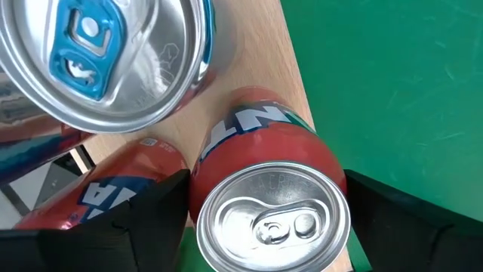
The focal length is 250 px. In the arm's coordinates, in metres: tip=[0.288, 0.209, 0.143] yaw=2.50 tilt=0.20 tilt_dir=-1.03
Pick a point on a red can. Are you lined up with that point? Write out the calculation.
Red can: at (272, 215)
Spot straight below the gripper: (266, 181)
Gap right in the image ≈ 0.005 m
Gap up in the image ≈ -0.001 m
Image right, in the arm's axes = (cos(yaw), sin(yaw)) = (cos(2.50), sin(2.50)) = (-0.801, 0.598)
Image up, in the arm's axes = (-sin(yaw), cos(yaw)) = (-0.598, -0.801)
Move = gap right × image right + gap up × image up = 0.005 × (-0.801, 0.598) + (-0.001) × (-0.598, -0.801) = (-0.003, 0.004) m
Target = tip + move = (0.288, 0.209) + (-0.003, 0.004) = (0.285, 0.213) m
Length of the move = √((-0.003)² + 0.004²) = 0.005 m
Lined up (within 0.02 m)? 0.005 < 0.02, so yes
